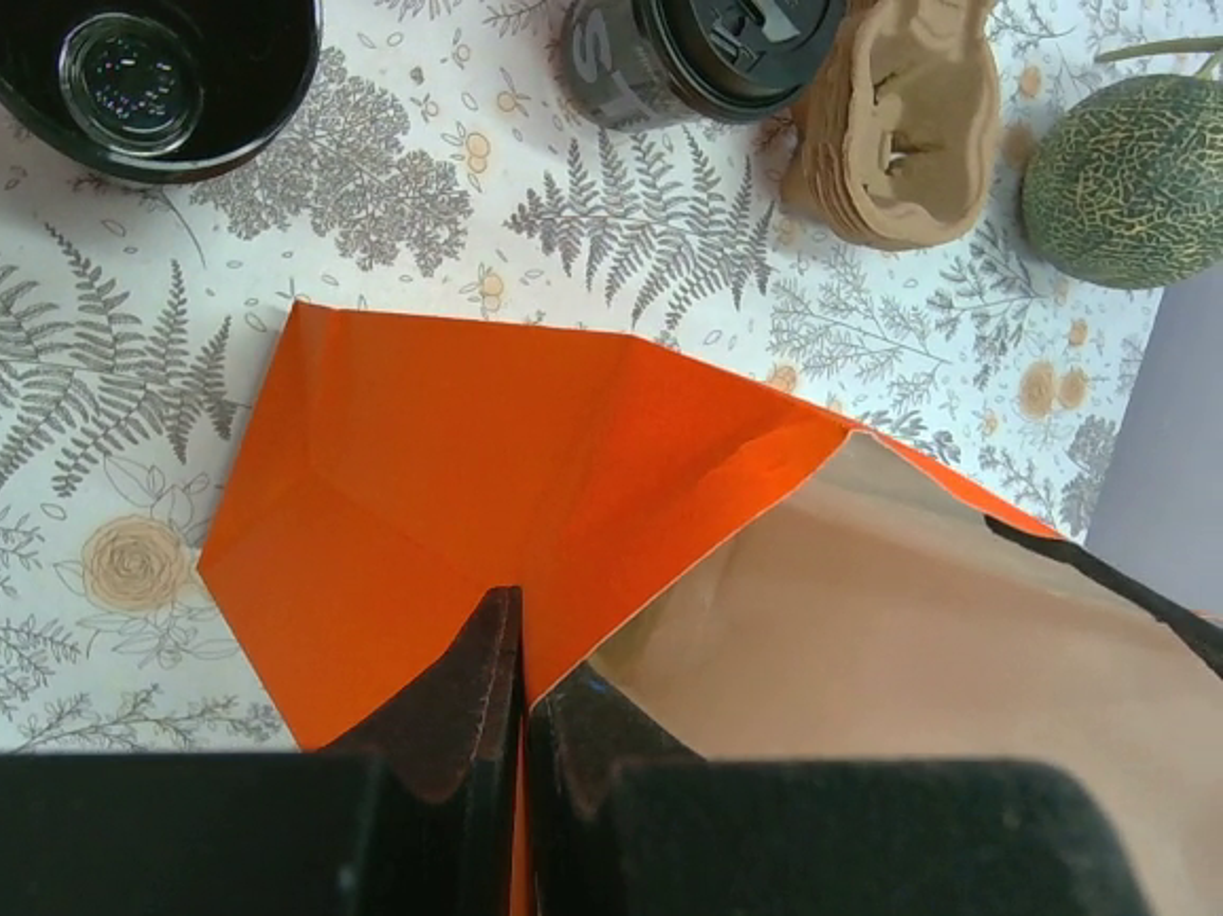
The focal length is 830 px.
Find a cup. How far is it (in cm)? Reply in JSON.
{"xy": [646, 62], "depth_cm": 30.1}
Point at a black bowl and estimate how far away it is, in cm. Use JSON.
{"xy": [149, 89], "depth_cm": 28.6}
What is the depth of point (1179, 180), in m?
0.429
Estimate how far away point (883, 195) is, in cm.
43.7
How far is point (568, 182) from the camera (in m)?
0.384
